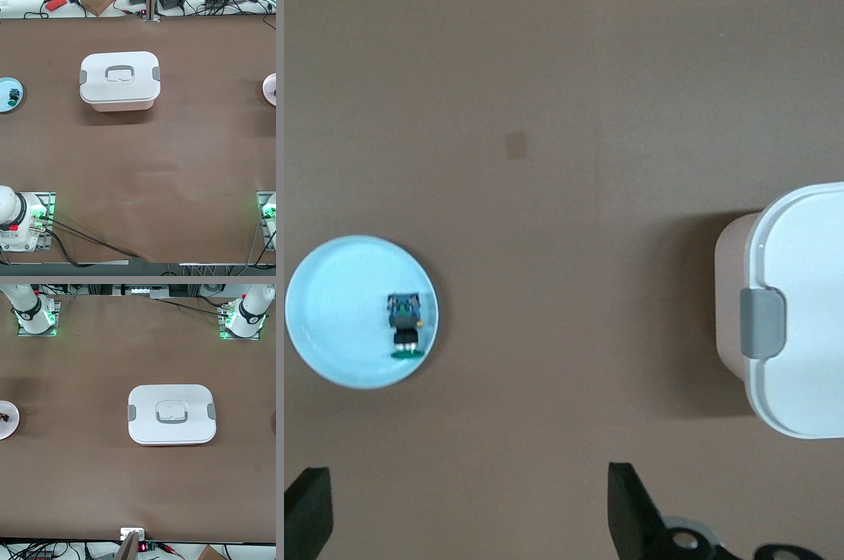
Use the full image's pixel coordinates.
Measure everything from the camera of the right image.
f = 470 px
Query: State the distance between the gripper fingertips and the green-capped switch near 406,324. Answer in centimetres.
Result: 40.2 cm
